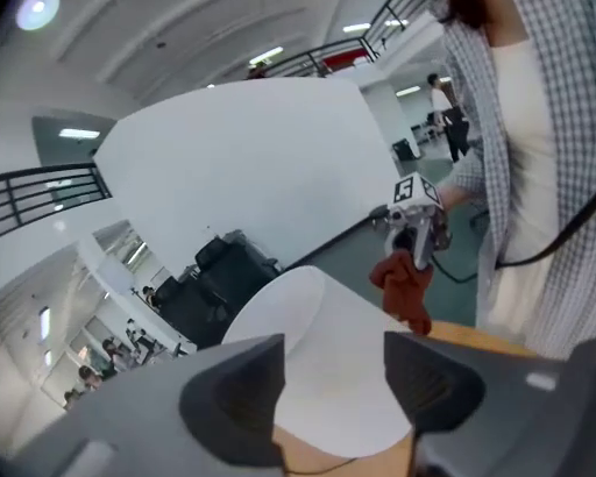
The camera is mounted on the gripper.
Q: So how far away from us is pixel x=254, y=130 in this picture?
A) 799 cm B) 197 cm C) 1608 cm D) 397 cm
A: B)
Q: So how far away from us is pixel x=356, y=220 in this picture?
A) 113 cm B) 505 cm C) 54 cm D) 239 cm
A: D)
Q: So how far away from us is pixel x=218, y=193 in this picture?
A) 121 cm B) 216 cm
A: B)
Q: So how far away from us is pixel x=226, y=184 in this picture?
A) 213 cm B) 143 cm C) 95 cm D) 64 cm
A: A)
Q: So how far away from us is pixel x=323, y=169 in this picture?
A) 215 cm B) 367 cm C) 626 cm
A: A)
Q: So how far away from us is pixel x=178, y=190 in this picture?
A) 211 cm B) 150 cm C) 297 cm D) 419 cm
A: A)
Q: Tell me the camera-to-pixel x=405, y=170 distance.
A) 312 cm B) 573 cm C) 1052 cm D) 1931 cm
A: A)
